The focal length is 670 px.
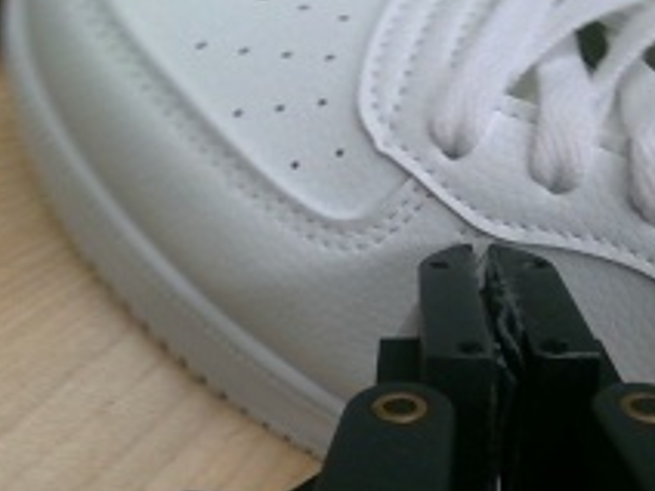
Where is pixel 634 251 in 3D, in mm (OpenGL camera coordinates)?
(45, -1, -94)

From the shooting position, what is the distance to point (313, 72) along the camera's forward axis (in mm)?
114

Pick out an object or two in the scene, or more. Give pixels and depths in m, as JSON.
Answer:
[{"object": "white sneaker", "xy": [625, 125], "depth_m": 0.096}]

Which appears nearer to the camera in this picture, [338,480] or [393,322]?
[338,480]

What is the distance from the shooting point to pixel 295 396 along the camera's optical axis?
0.395 ft

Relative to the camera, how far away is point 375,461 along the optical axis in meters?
0.06

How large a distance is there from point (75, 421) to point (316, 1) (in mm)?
93

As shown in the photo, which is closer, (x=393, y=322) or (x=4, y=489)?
(x=393, y=322)

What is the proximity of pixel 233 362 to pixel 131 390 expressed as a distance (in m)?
0.03

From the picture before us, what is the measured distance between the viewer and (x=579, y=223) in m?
0.10

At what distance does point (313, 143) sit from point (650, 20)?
56 millimetres

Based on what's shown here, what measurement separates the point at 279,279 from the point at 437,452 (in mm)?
53

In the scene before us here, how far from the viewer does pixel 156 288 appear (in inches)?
5.05

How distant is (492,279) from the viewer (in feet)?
0.31

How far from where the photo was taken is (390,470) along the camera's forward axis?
0.06 m

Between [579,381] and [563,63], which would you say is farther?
[563,63]

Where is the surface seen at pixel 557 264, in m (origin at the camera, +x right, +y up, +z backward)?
(0.035, -0.003, -0.099)

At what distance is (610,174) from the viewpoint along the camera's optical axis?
3.72 inches
